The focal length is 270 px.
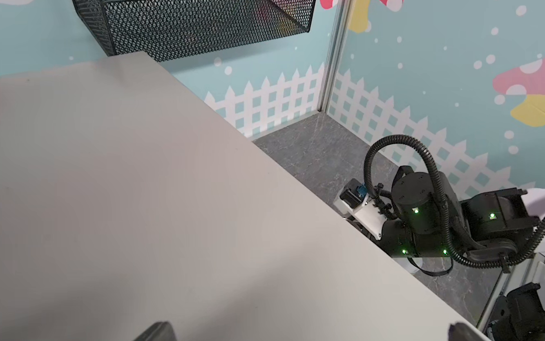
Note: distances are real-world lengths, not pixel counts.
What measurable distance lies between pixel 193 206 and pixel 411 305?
172 mm

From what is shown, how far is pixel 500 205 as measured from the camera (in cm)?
31.3

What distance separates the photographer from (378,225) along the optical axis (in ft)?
1.37

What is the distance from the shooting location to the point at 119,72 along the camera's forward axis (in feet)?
1.12

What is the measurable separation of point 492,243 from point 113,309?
0.39 metres

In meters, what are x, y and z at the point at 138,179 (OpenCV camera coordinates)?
(-0.104, 0.007, 0.235)

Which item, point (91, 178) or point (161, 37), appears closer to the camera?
point (91, 178)

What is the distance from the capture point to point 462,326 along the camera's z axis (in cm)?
8.1

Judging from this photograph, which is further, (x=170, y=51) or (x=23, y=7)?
(x=23, y=7)

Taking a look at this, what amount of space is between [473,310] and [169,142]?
2.135ft

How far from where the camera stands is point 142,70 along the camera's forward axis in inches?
13.87

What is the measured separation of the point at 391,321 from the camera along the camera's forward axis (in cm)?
16.6

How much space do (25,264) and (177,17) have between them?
1.085 ft

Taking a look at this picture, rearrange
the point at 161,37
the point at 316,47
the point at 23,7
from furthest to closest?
the point at 316,47, the point at 23,7, the point at 161,37

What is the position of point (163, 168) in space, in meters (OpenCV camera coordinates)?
(-0.090, -0.001, 0.245)

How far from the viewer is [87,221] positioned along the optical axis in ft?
0.67

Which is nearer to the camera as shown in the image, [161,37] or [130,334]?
[130,334]

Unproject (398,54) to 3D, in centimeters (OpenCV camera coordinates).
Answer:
(36.3, -30.9, 75.5)

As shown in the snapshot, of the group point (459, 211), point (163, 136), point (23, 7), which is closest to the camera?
point (163, 136)

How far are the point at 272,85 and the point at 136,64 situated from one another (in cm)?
52.5

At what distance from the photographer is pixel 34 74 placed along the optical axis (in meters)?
0.32

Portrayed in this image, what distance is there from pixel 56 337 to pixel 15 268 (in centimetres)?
5.2

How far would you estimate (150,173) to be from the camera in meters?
0.24
